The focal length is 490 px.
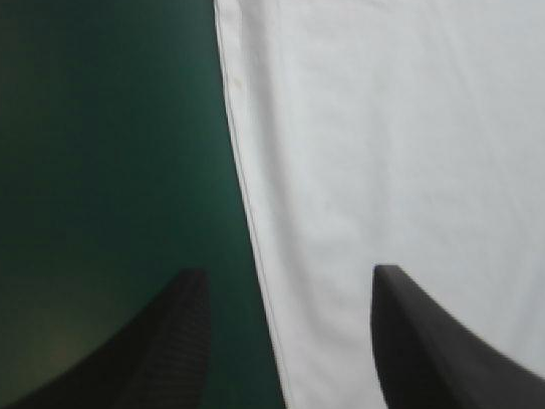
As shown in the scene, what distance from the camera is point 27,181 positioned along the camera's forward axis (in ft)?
0.959

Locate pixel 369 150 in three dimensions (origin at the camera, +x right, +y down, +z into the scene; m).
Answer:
(0.058, -0.033, 0.294)

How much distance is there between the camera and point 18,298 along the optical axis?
0.926 ft

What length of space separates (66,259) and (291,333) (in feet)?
0.436

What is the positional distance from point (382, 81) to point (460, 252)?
0.111 metres

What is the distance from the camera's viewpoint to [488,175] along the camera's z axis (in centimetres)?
29.3

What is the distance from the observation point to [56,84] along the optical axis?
0.298 meters

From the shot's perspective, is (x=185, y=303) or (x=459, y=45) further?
(x=459, y=45)

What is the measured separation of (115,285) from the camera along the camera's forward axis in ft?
0.941

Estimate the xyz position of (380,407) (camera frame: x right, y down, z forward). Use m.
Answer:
(0.059, 0.109, 0.277)

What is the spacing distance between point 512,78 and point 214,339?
23.6 cm

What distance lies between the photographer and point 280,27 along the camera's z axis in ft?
0.993

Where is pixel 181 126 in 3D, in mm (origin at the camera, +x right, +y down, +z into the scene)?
(-55, -47, 296)

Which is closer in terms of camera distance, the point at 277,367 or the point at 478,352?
the point at 478,352

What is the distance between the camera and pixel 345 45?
30.1 cm

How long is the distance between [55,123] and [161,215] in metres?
0.083

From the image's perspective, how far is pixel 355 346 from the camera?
281mm

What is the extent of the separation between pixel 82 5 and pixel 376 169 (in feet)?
0.673

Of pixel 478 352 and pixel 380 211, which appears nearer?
pixel 478 352

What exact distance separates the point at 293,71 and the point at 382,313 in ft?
0.716

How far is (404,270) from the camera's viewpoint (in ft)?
0.940
